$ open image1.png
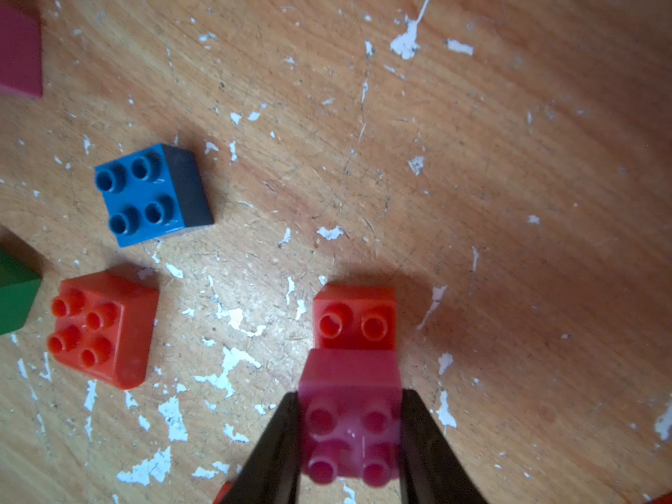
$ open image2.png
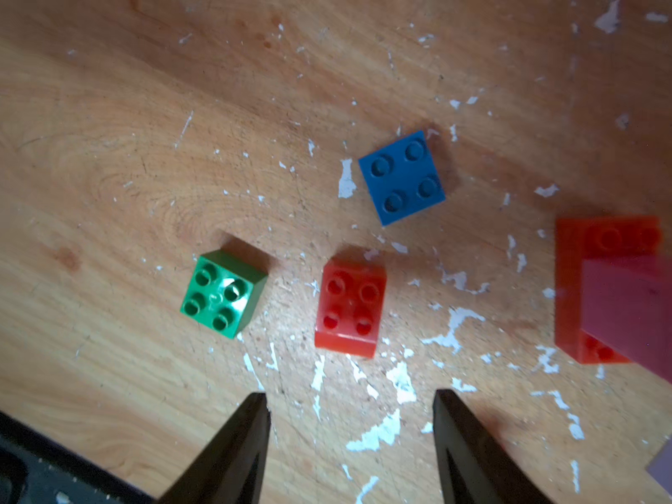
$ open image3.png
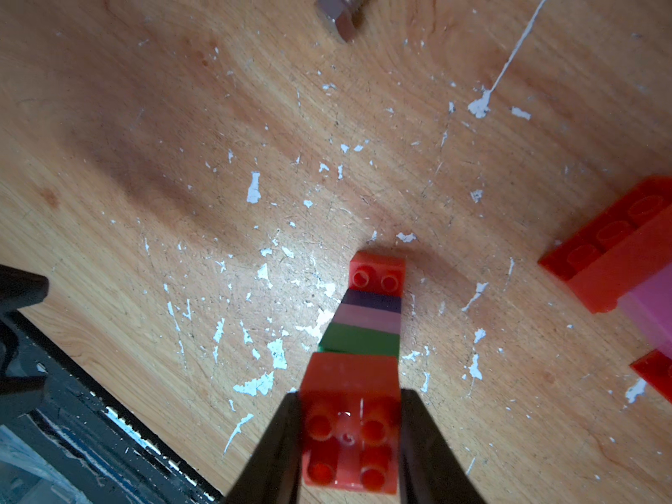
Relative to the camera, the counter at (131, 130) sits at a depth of 0.20 m.
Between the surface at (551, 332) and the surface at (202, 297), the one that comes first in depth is the surface at (551, 332).
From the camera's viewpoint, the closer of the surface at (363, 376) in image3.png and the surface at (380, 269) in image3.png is the surface at (363, 376) in image3.png.
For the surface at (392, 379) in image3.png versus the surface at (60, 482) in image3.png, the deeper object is the surface at (60, 482) in image3.png.
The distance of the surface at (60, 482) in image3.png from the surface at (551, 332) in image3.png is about 0.47 m.
